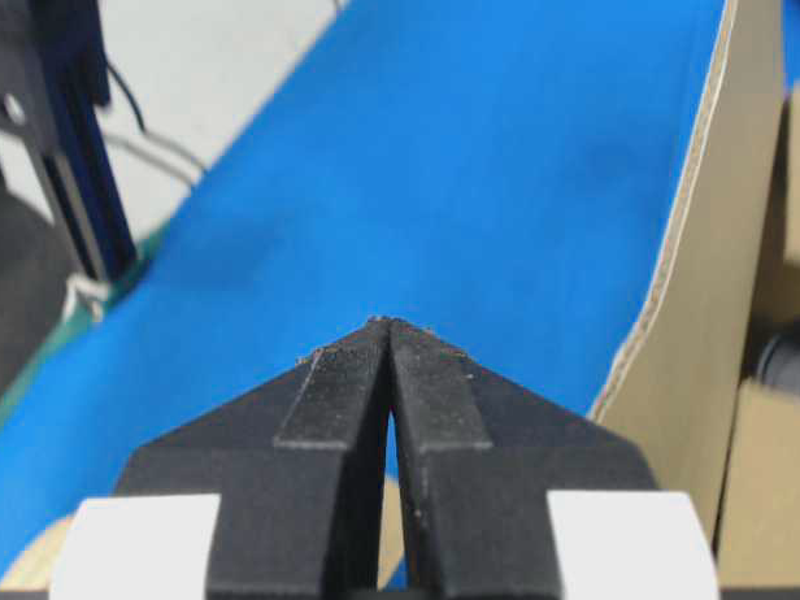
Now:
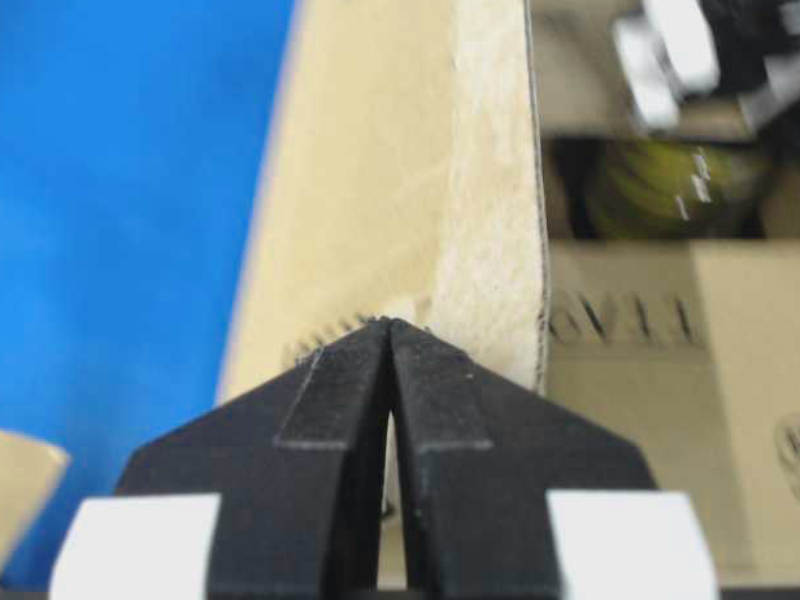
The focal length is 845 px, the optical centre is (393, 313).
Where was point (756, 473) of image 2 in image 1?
out of view
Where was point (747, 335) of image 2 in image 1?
out of view
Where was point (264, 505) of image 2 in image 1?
on the gripper
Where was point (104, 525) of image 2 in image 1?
on the gripper
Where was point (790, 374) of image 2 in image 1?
out of view
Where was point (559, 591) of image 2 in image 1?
on the gripper
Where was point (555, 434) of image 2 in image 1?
on the gripper
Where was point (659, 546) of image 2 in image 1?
on the gripper
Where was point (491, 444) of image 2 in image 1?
on the gripper
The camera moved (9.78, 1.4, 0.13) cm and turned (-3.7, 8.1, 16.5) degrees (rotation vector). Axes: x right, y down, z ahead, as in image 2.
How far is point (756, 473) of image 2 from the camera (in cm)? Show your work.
Match in image 1: out of view, so can't triangulate
Depth by eye ≈ 21.5 cm
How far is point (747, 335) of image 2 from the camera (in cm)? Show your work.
Match in image 1: out of view, so can't triangulate
Depth by eye ≈ 23.7 cm
